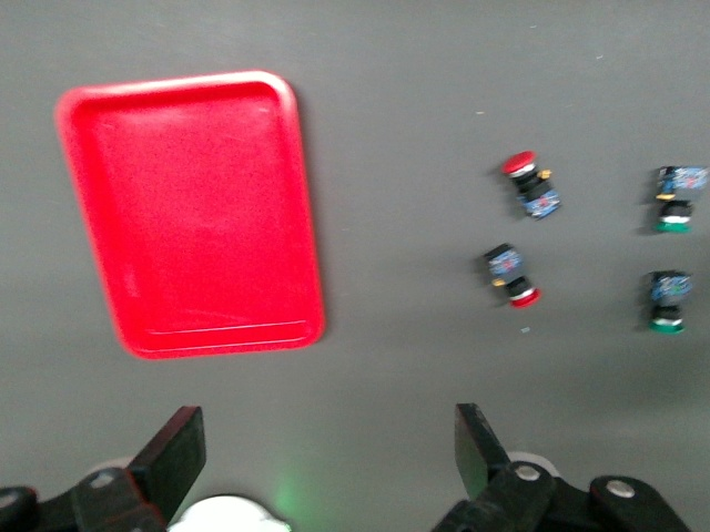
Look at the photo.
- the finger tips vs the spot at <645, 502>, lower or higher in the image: higher
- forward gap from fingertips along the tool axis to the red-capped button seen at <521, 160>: 13.4 inches
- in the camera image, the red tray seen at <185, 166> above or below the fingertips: above
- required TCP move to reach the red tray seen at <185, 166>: left 7.8 inches, up 6.1 inches, forward 14.3 inches
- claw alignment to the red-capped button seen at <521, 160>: right 7.7 inches, up 6.3 inches
